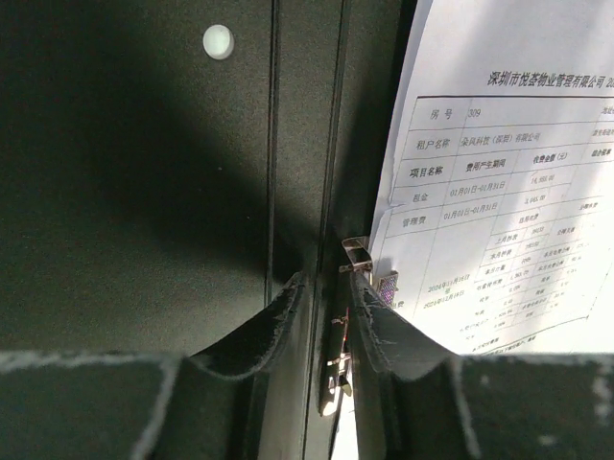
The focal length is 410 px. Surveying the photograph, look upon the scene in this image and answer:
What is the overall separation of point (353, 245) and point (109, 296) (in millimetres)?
80

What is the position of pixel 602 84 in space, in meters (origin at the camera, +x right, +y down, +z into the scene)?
(0.128, -0.063, 0.171)

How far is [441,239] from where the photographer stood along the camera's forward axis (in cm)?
17.1

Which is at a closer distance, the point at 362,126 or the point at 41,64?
the point at 41,64

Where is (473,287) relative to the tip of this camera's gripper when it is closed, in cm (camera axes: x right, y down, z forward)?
(7.6, 1.0, 5.3)

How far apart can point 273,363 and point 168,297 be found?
6.7 cm

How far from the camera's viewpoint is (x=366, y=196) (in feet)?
0.472

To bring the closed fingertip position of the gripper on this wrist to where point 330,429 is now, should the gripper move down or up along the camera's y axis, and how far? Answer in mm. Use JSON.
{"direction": "down", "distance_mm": 82}

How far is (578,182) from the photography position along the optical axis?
20.1 cm

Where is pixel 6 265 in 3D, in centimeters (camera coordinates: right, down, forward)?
(-7.3, 0.9, 10.4)

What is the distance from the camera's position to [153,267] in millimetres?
121

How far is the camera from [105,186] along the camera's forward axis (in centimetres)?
10.4

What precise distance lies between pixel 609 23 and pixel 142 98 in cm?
17.4

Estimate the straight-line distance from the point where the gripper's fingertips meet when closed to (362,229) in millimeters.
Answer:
24

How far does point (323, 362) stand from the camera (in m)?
0.180

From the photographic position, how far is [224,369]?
70mm

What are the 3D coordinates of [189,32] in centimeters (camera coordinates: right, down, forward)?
(-2.7, -4.6, 9.7)

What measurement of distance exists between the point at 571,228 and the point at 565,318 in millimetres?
91

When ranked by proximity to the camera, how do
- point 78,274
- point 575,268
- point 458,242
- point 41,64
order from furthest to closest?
point 575,268 > point 458,242 > point 78,274 > point 41,64

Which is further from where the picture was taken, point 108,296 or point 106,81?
point 108,296

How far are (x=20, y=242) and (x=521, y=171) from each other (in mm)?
180

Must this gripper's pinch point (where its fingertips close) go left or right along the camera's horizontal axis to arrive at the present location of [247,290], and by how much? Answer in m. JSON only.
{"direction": "left", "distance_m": 0.027}

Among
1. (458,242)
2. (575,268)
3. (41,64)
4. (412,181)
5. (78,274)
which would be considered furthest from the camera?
(575,268)

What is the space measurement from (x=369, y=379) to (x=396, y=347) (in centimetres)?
1.2

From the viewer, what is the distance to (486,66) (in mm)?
137

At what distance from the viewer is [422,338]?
0.086m
